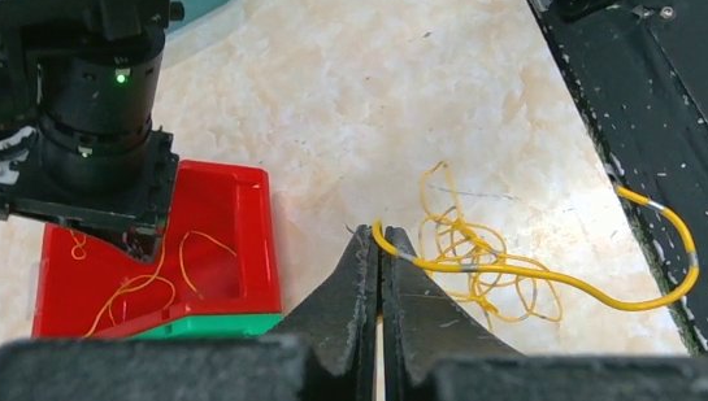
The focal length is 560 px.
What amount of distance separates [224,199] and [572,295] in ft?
0.892

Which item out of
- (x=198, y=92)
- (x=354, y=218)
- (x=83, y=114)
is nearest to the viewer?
(x=83, y=114)

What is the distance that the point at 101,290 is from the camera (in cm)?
48.6

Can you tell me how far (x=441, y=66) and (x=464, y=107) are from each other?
0.045 meters

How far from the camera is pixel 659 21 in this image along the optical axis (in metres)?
0.382

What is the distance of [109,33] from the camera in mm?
245

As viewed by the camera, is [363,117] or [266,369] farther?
[363,117]

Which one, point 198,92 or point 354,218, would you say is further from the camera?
point 198,92

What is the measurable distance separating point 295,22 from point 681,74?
0.344 meters

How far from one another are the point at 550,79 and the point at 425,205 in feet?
0.437

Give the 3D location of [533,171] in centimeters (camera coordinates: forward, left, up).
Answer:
(39.1, -12.7, 2.0)

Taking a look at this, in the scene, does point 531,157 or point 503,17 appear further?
point 503,17

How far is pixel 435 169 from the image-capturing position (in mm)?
424

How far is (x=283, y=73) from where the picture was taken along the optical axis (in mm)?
527

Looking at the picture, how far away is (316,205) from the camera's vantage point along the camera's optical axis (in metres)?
0.459

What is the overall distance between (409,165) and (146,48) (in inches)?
8.72

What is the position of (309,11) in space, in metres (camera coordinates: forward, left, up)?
(0.542, 0.043, 0.185)

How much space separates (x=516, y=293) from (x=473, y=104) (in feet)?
0.494

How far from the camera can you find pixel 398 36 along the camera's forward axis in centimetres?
48.5

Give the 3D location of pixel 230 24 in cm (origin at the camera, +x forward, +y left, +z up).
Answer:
(58.6, 12.9, 18.6)

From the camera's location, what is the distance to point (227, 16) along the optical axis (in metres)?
0.592

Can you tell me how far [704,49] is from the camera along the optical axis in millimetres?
362

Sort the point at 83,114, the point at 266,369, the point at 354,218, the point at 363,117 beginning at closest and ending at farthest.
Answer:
the point at 266,369 → the point at 83,114 → the point at 354,218 → the point at 363,117
